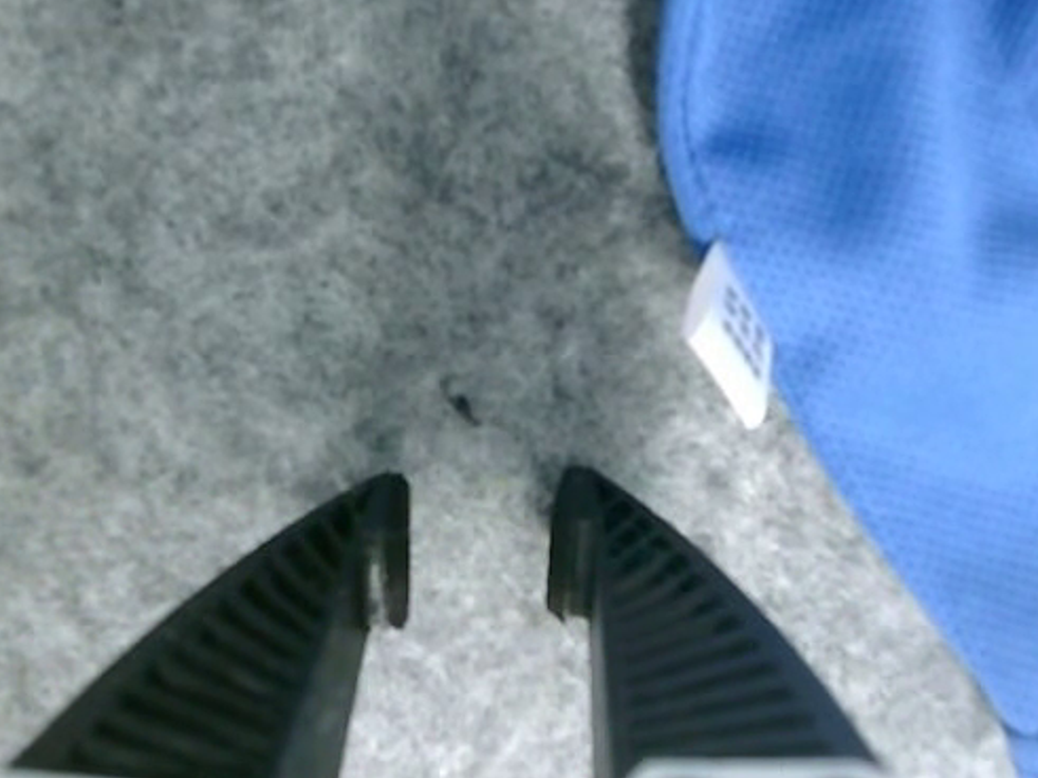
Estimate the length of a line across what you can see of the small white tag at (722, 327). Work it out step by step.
True size: about 1.8 cm
Endpoints: (695, 275), (765, 411)
Apparent size = sqrt((765 - 695)^2 + (411 - 275)^2) = 153 px
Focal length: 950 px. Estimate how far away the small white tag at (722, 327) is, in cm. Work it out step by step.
Depth = focal length * true size / apparent size = 950 * 1.8 / 153 = 11.2 cm
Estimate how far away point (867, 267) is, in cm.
11.6
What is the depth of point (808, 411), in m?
0.120
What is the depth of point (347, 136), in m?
0.118
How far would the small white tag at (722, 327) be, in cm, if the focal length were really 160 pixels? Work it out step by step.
Depth = focal length * true size / apparent size = 160 * 1.8 / 153 = 1.9 cm
